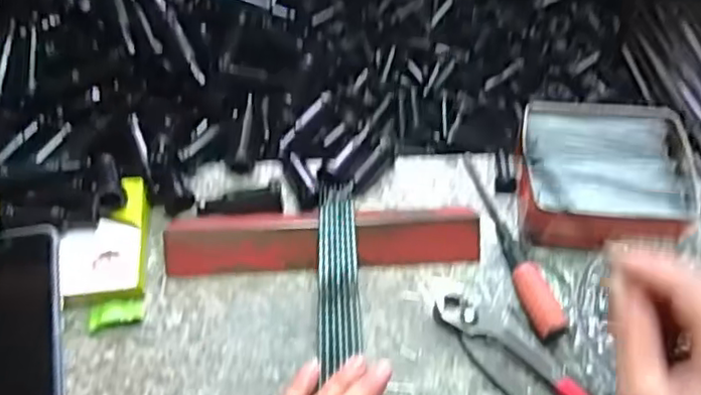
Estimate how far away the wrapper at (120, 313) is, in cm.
45.3
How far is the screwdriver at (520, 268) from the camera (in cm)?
48.2
